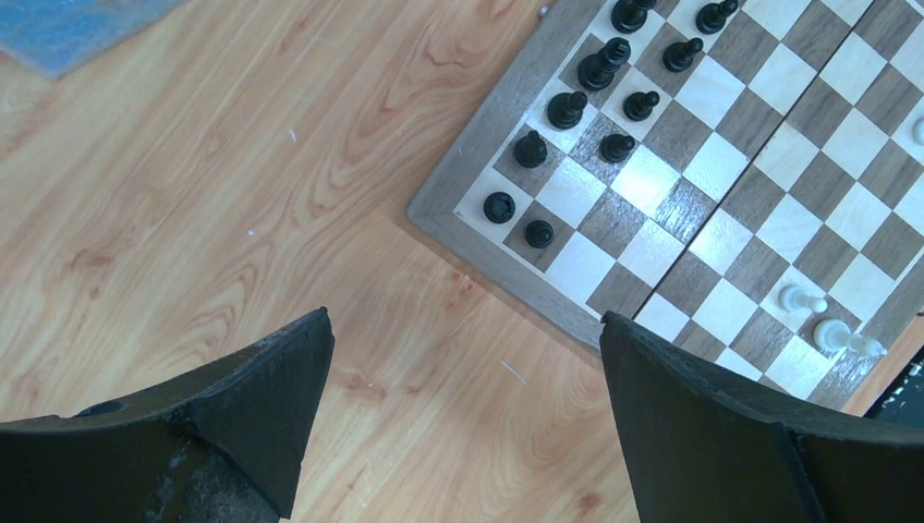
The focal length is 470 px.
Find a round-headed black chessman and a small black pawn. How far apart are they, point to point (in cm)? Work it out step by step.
Round-headed black chessman: at (681, 51), depth ≈ 25.2 cm
Small black pawn: at (569, 102), depth ≈ 23.5 cm
Offset across the image ≈ 7.3 cm
Depth offset = 25.2 - 23.5 = 1.7 cm
Straight-line distance = √(offset across the image² + depth offset²) = √(7.3² + 1.7²) = 7.5 cm
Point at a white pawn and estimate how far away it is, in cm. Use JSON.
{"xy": [797, 302], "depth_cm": 27.0}
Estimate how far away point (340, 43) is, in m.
0.276
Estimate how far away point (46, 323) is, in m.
0.285
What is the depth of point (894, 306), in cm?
28.3
